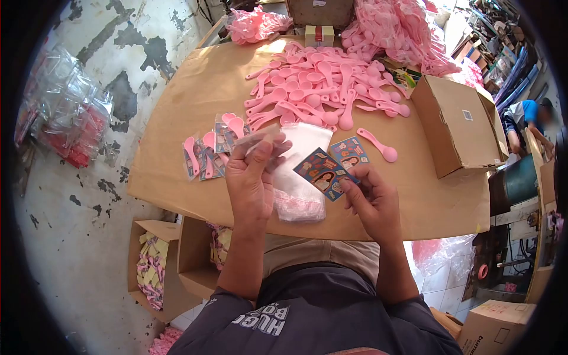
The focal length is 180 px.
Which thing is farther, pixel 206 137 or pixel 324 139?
pixel 206 137

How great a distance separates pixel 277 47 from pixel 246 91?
23.2cm

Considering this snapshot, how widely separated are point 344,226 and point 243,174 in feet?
0.74

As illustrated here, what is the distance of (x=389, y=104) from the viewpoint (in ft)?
1.31

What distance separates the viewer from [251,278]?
0.31 metres

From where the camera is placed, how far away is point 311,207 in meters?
0.32

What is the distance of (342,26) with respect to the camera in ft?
1.48

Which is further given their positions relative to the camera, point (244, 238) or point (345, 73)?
point (345, 73)

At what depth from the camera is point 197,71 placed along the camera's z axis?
0.54 metres

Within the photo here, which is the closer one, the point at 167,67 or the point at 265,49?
the point at 265,49

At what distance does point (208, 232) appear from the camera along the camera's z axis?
2.520 feet

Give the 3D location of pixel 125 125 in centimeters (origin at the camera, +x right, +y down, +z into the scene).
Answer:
(-99.0, -28.3, 72.2)

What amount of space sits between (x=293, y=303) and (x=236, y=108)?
18.85 inches

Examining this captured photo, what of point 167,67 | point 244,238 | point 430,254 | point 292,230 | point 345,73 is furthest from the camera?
point 167,67

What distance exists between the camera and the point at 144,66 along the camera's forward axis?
2.364 ft

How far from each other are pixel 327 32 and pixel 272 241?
2.295 feet

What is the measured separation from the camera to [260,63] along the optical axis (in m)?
0.51

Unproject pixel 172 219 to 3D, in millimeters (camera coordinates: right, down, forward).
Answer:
(-1038, 406, 1306)

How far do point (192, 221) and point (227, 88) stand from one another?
0.59 metres

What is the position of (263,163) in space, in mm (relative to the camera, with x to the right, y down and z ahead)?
(-39, -13, 256)

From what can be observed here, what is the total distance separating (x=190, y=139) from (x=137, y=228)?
3.424 ft

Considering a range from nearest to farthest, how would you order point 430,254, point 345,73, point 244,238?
point 244,238
point 345,73
point 430,254

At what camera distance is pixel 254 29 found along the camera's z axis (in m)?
0.51
